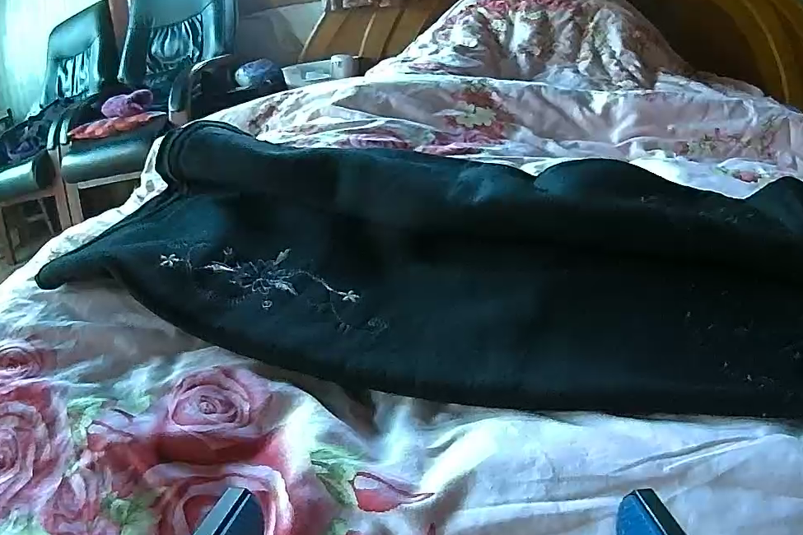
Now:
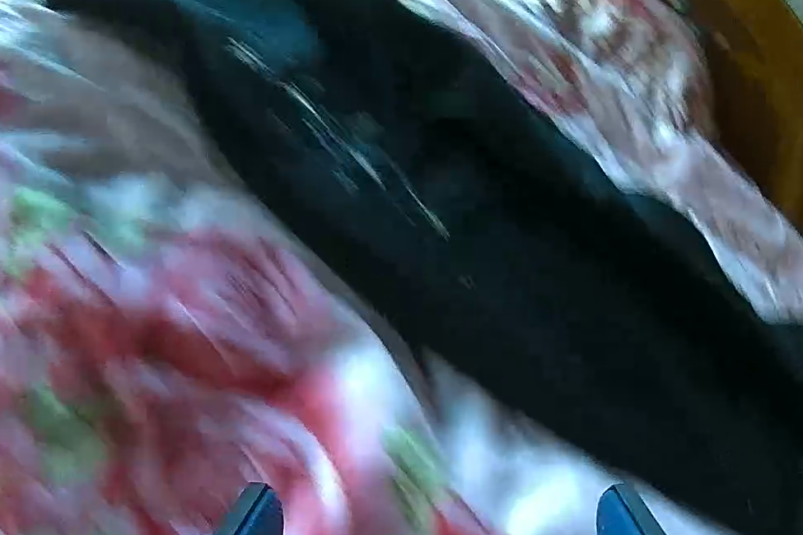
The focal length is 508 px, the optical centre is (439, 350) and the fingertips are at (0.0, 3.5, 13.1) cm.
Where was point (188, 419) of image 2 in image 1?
[198, 486]
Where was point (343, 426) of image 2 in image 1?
[287, 457]
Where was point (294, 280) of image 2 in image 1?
[246, 384]
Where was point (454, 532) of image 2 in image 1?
[376, 500]
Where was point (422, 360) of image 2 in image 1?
[363, 397]
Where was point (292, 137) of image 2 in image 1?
[218, 298]
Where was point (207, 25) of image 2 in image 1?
[136, 259]
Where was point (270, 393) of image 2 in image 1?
[244, 455]
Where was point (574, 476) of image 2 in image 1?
[491, 428]
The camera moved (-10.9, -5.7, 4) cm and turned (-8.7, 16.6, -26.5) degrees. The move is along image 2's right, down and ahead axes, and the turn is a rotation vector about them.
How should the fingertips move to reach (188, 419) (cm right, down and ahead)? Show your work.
Same point in image 1: (198, 486)
Lens distortion: too large to triangulate
Depth ≈ 13.9 cm
Right of the camera ≈ -7.6 cm
Down from the camera ≈ 2.1 cm
From the fingertips = (right, down, depth) - fingertips = (-7.6, 2.1, 13.9) - (0.0, 3.5, 13.1) = (-7.6, -1.4, 0.8) cm
If I closed now, would that point be between the fingertips? no
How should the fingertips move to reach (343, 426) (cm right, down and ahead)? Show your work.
Same point in image 1: (287, 457)
Lens distortion: small
With the camera's turn undone = (287, 457) rotated by (8.7, -16.6, 26.5) degrees = (94, 264)
Parallax in x = 94 - 343 = -249 px
Pixels from centre = 94 - 439 = -345 px
Depth = (focal length · move right - pixels from centre · move ahead) / parallax = (508 · (-10.9) - (-345) · 4) / (-249) = (-5537.2 - (-1380)) / (-249) = -4157.2 / (-249) = 16.7 cm
Right of the camera = (x - centre x) · depth / focal length = (343 - 439) · 16.7 / 508 = -3.2 cm
Down from the camera = (y - centre y) · depth / focal length = (426 - 350) · 16.7 / 508 = 2.5 cm
From the fingertips = (right, down, depth) - fingertips = (-3.2, 2.5, 16.7) - (0.0, 3.5, 13.1) = (-3.2, -1.0, 3.6) cm
If I closed now, would that point be between the fingertips? no
